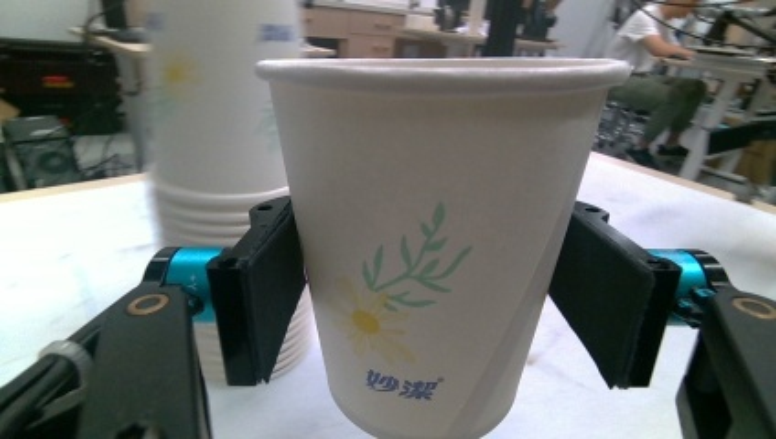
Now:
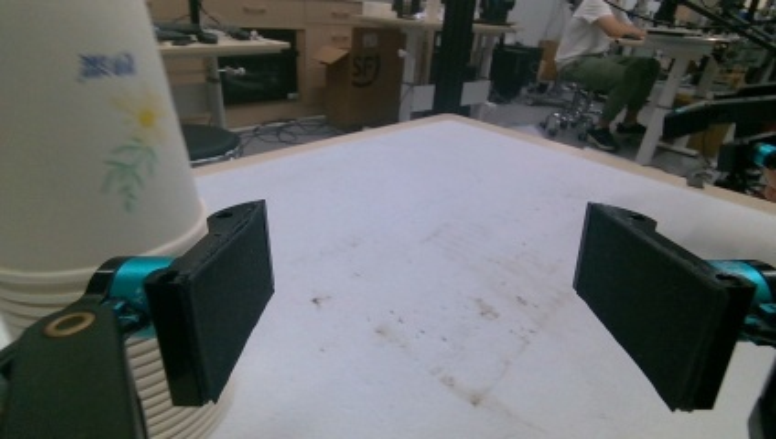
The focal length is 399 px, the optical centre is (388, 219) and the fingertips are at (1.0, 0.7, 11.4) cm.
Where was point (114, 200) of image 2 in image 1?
[262, 141]
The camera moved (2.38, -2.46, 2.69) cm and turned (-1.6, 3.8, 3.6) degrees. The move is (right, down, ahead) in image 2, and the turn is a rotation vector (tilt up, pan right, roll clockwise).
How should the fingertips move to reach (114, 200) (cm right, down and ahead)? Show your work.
Same point in image 1: (262, 141)
Lens distortion: small
Corrected for the turn = (262, 141) rotated by (1.6, -3.8, -3.6) degrees = (226, 137)
Disparity in x = 226 - 114 = 112 px
Pixels from centre = 226 - 388 = -162 px
Depth = (focal length * move right - pixels from centre * move ahead) / disparity = (399 * 2.38 - (-162) * 2.69) / 112 = (949.62 - (-435.78)) / 112 = 1385.4 / 112 = 12.4 cm
Right of the camera = (x - centre x) * depth / focal length = (114 - 388) * 12.4 / 399 = -8.5 cm
Down from the camera = (y - centre y) * depth / focal length = (200 - 219) * 12.4 / 399 = -0.6 cm
Offset = (right, down, depth) - fingertips = (-8.5, -0.6, 12.4) - (1.0, 0.7, 11.4) = (-9.5, -1.3, 1.0) cm
Would the fingertips close on that exact spot? no
